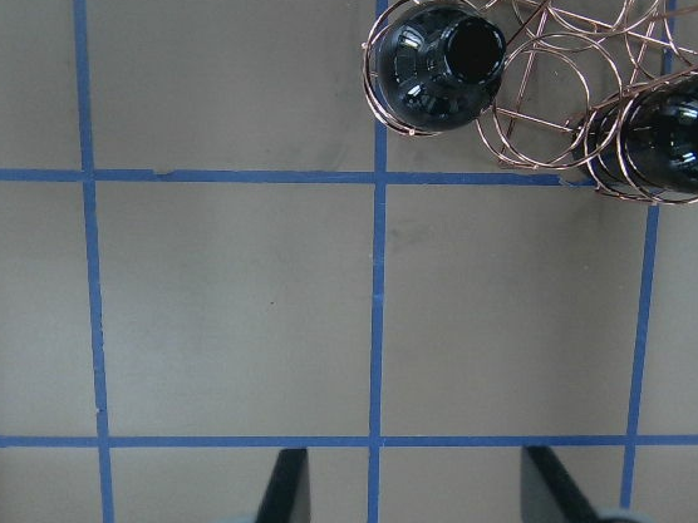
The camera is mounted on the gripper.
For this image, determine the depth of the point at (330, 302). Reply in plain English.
The depth is 51.2cm.
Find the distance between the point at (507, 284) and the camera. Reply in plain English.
It's about 50.8cm away.
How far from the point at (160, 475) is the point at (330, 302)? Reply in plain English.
Somewhere around 22.6cm.
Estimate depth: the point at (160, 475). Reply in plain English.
The point at (160, 475) sits about 54.0cm away.
